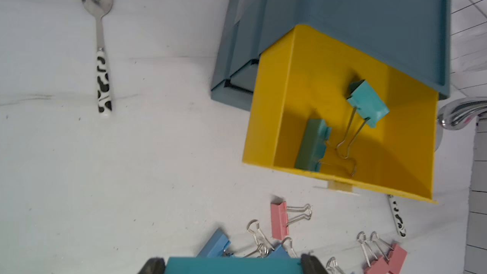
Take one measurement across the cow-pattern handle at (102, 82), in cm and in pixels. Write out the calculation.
Real size ≈ 8.1 cm
Edge pixels: (100, 49), (105, 115)
Size in pixels = √((105 − 100)² + (115 − 49)²) = 66 px
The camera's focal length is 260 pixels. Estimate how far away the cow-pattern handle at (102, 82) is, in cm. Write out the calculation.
Depth = focal length × real size ÷ size in pixels = 260 × 8.1 ÷ 66 = 31.9 cm
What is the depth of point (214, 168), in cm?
38.4
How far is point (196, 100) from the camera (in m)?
0.384
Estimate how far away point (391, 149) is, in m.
0.297
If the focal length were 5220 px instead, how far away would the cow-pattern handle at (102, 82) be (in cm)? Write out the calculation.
Depth = focal length × real size ÷ size in pixels = 5220 × 8.1 ÷ 66 = 640.6 cm
